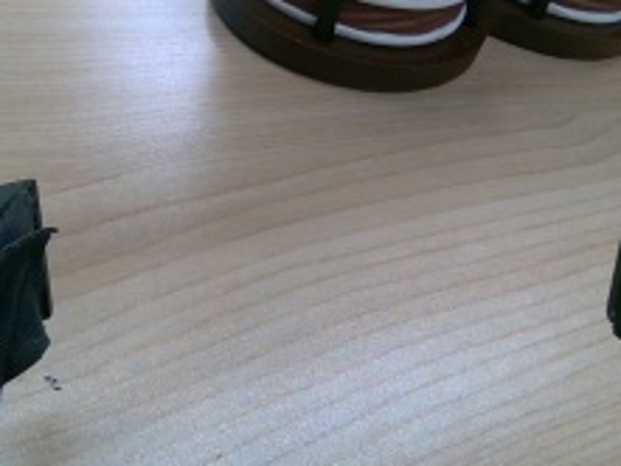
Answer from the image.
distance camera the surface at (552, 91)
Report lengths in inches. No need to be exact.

9 inches

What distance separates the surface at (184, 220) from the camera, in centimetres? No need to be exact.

15 centimetres

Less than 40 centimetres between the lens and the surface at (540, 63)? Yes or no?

yes

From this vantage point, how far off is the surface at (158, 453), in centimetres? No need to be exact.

12 centimetres

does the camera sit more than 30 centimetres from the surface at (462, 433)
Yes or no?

no

